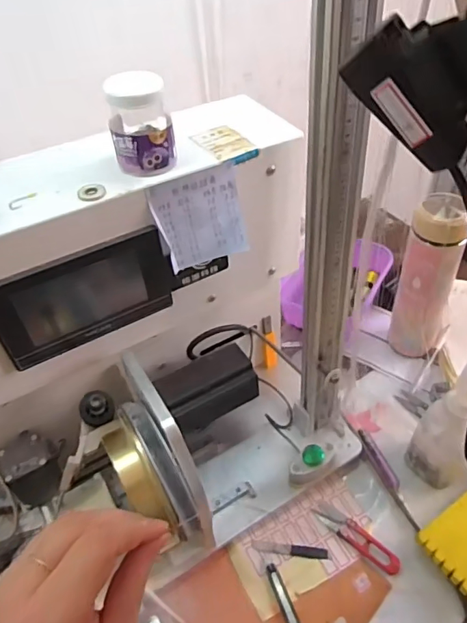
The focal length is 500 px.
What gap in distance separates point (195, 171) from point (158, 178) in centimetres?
2.9

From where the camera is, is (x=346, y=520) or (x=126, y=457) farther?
(x=346, y=520)

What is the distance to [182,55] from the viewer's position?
645mm

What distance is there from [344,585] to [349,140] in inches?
16.28

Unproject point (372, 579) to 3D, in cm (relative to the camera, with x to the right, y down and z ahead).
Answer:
(13.9, 26.6, 48.5)

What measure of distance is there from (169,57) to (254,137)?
0.942ft

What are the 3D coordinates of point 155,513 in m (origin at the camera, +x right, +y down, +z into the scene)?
(-0.059, 0.155, 0.389)

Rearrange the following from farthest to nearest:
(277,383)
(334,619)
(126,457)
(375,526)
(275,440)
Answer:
(277,383) > (275,440) > (375,526) > (334,619) > (126,457)

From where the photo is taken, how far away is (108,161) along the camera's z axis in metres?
0.40

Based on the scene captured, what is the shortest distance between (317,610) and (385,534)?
103 millimetres

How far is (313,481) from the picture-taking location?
0.54m

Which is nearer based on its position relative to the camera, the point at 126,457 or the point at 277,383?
the point at 126,457

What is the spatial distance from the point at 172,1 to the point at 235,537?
23.92 inches

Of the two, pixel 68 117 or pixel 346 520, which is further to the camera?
pixel 68 117

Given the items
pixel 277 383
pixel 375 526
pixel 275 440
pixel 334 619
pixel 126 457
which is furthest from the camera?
pixel 277 383

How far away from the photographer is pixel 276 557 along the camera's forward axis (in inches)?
19.91

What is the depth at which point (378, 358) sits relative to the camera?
2.257 feet

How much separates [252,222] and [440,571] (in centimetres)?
38.5

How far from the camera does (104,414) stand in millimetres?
421

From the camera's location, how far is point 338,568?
0.49 meters

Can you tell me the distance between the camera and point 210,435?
1.936ft

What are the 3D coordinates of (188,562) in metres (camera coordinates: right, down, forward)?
(-0.042, 0.238, 0.479)

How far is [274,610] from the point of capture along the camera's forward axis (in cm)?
47.4
